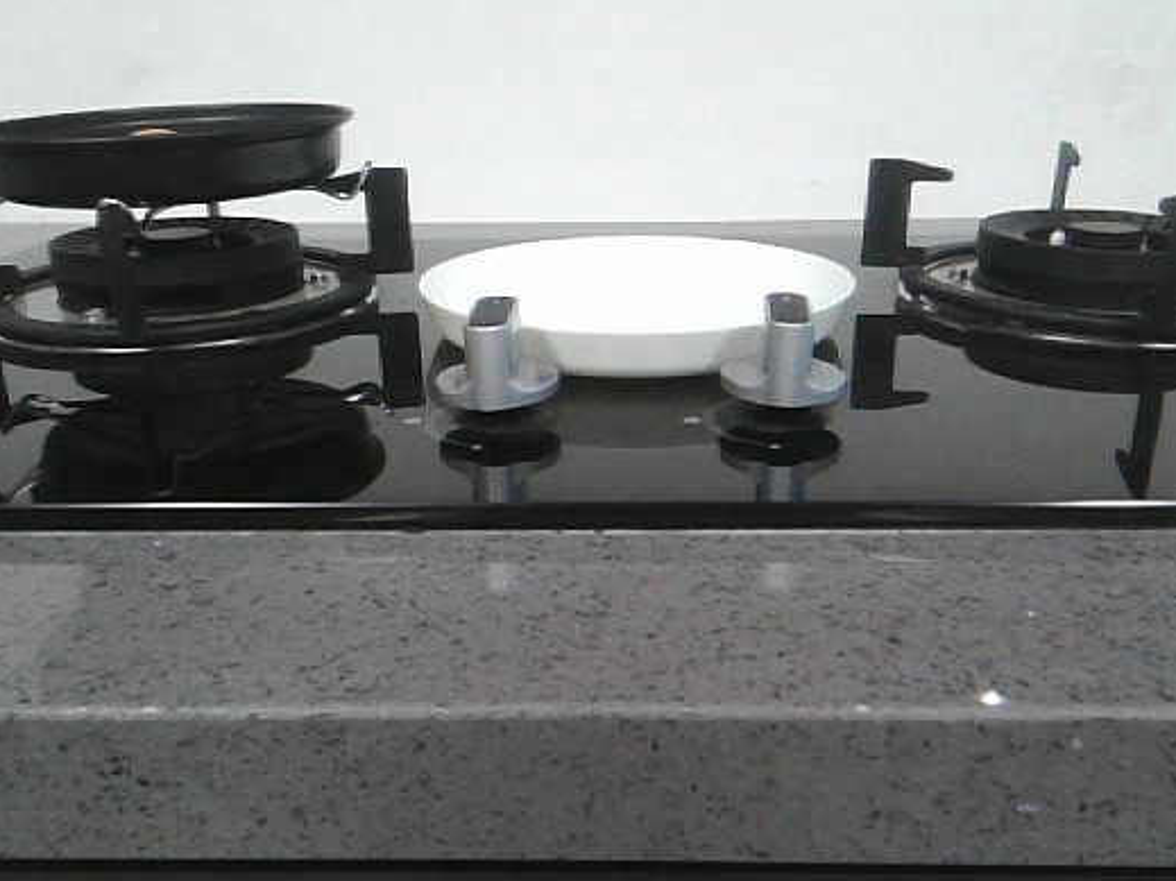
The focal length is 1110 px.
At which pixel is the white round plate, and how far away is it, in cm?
(576, 288), 55.6 cm
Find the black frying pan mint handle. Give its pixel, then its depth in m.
(114, 155), 0.440 m
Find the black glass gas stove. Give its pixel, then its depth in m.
(320, 372), 0.835 m
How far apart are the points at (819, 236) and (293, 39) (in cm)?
38.2
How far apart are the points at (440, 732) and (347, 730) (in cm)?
1.9
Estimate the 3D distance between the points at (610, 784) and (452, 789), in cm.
3.4
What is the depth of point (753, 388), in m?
0.352
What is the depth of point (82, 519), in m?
0.314
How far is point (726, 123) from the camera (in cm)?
76.1
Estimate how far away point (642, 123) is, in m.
0.763
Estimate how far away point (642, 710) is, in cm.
23.2
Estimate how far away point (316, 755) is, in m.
0.236
